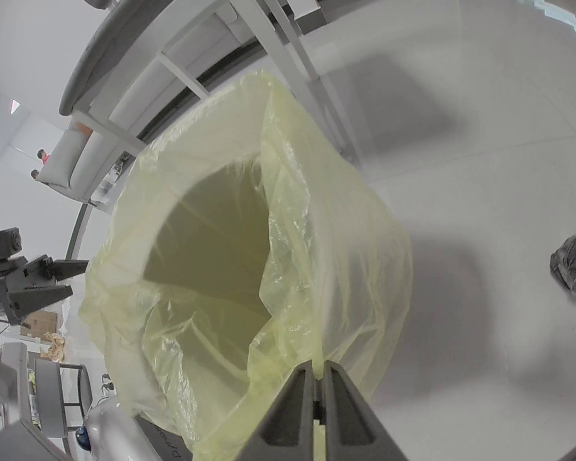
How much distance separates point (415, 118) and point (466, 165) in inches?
6.12

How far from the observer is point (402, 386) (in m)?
0.225

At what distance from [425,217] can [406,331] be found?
0.590ft

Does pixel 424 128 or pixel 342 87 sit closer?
pixel 424 128

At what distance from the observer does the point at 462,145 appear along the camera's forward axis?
0.304m

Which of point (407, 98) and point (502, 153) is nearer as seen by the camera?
point (502, 153)

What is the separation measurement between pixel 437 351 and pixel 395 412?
10.7cm

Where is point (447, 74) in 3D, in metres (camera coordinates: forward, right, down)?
(0.375, 0.369, -0.393)

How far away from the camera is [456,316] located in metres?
0.224

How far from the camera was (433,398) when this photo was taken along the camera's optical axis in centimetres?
19.6

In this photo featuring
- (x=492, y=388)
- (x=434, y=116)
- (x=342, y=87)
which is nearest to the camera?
(x=492, y=388)

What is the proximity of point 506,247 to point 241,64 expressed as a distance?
1474 mm

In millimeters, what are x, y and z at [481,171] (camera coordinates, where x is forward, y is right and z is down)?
(270, 318, -109)

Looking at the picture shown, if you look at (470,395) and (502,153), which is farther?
(502,153)

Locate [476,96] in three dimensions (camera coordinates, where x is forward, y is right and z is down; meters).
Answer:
(0.318, 0.389, -0.304)

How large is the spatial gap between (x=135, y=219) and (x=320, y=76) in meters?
0.697

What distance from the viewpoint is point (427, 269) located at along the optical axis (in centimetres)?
27.1

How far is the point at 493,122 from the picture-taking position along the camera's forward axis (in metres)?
0.281

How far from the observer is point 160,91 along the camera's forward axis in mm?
1089

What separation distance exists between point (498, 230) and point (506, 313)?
12.2 cm

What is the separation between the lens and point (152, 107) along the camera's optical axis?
1.174 metres

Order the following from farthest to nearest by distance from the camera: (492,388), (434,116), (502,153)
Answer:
(434,116)
(502,153)
(492,388)

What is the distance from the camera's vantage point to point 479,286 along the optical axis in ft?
0.721
